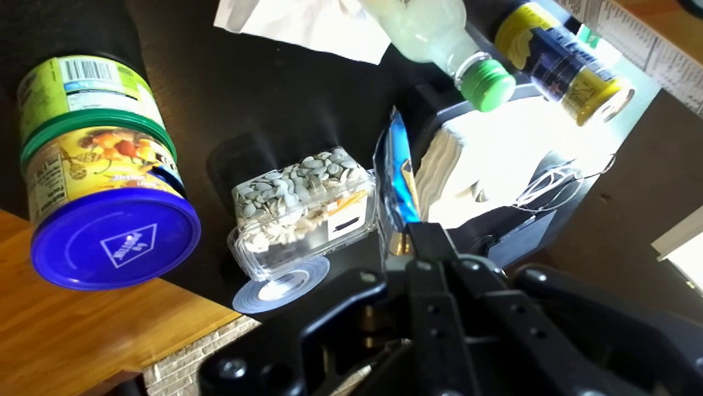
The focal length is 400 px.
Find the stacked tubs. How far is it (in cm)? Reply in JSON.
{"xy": [99, 164], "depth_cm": 22.3}
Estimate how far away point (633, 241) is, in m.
2.198
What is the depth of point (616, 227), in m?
2.264
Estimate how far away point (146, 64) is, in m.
0.296
